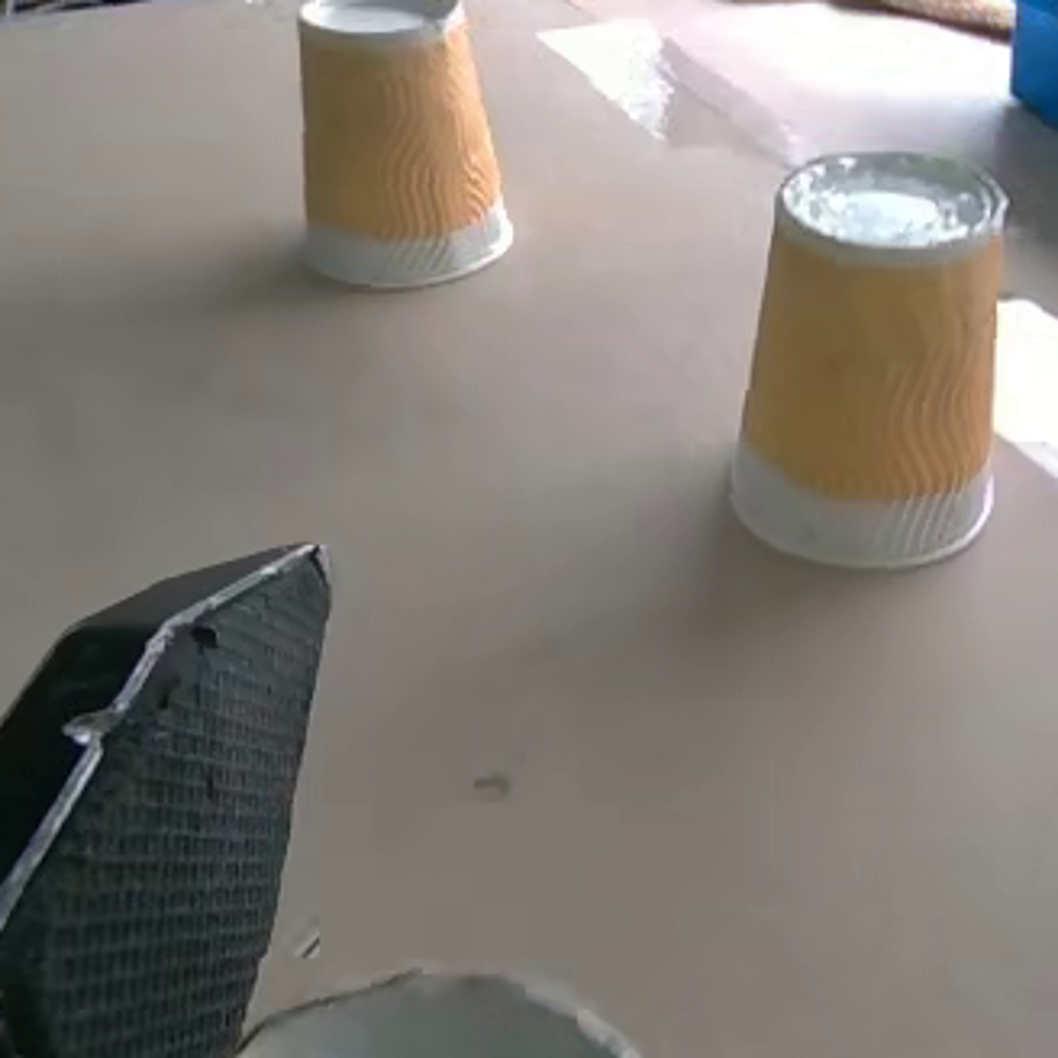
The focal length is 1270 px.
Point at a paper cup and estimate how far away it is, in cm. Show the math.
Location: (869, 401)
Edge pixels: (859, 566), (877, 157)
Span in pixels = sqrt((877 - 859)^2 + (566 - 157)^2) = 409 px
Physical span ≈ 10.1 cm
Distance from the camera = focal length * physical span / span in pixels = 1270 * 10.1 / 409 = 31.4 cm
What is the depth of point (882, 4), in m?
0.696
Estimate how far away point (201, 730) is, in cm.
7.8
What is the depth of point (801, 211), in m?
0.293
